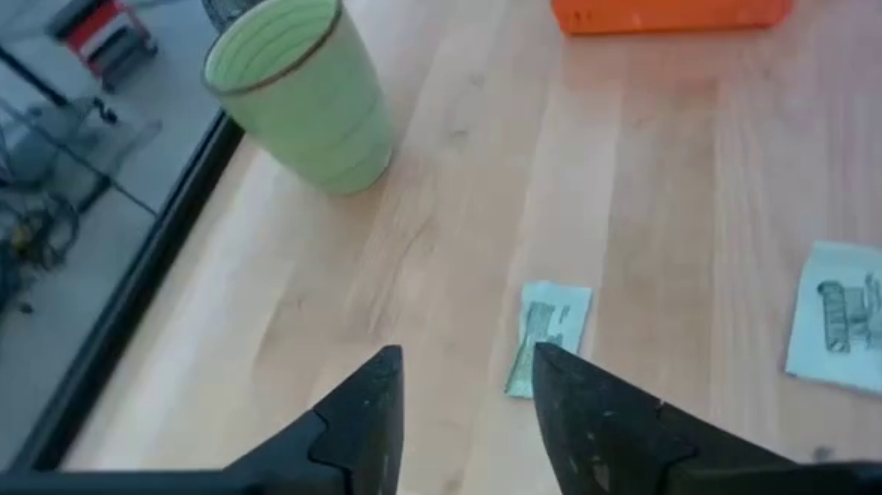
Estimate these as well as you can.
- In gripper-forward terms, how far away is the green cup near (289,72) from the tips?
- 0.161 m
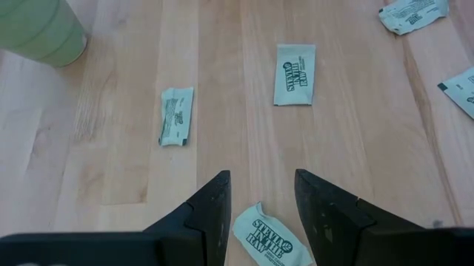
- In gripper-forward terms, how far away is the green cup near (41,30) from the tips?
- 0.159 m
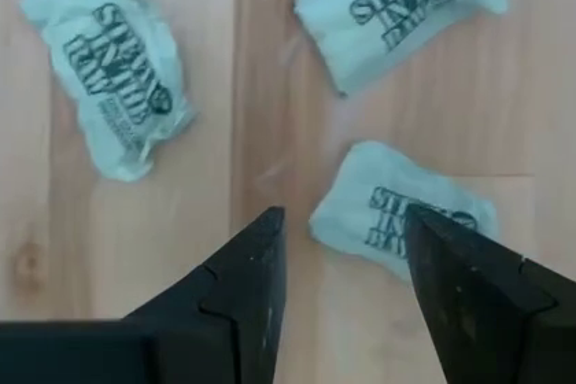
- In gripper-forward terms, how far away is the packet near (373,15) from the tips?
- 0.027 m
